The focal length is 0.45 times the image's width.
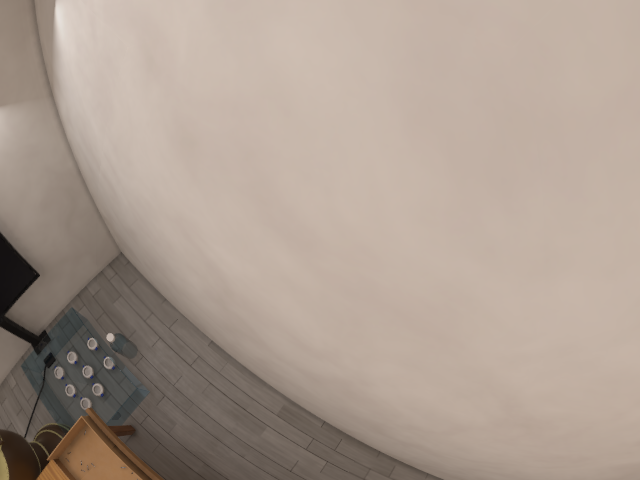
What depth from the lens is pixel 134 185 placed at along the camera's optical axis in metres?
0.848

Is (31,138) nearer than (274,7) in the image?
No

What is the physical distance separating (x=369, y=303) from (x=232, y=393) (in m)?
1.889

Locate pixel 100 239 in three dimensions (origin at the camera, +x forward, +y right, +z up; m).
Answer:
(1.919, -1.859, 0.004)

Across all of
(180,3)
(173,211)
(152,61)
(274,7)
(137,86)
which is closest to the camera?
(274,7)

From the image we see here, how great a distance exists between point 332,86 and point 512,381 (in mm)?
601

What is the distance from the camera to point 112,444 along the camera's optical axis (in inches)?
35.41

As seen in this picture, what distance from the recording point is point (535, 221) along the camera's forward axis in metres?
0.246

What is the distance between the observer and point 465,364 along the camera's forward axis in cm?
47.6

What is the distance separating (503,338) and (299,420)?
2.002m

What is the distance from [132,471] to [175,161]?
141.3 centimetres

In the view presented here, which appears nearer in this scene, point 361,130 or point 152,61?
point 361,130

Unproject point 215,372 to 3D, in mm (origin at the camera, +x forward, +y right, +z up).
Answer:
(1945, -809, -1026)

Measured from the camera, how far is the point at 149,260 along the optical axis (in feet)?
4.970

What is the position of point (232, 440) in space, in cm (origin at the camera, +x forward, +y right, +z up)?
(167.7, -64.6, -148.1)

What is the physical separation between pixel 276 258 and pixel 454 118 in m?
0.447

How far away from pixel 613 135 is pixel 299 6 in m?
0.333

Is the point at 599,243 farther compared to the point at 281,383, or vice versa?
the point at 281,383

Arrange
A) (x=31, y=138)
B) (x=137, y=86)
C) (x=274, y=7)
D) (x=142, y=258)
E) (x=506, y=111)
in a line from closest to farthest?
(x=506, y=111) → (x=274, y=7) → (x=137, y=86) → (x=31, y=138) → (x=142, y=258)

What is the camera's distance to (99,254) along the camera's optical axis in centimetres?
198.4

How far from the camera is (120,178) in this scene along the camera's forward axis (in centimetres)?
90.7

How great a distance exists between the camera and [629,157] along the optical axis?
0.141m

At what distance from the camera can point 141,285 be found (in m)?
2.150
